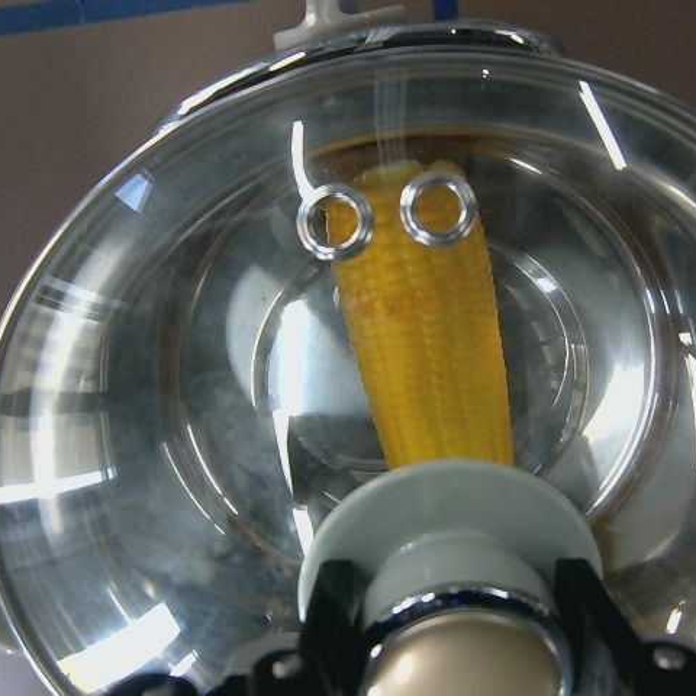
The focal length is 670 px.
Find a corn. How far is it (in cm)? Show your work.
Position in the image: (418, 303)
Endpoints: (348, 329), (494, 308)
Span in pixels = √((494 − 348)² + (329 − 308)²) = 148 px
True span ≈ 4.9 cm
Distance = focal length × true span ÷ span in pixels = 670 × 4.9 ÷ 148 = 22.2 cm
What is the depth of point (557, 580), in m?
0.149
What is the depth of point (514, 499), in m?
0.146
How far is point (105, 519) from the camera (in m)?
0.200
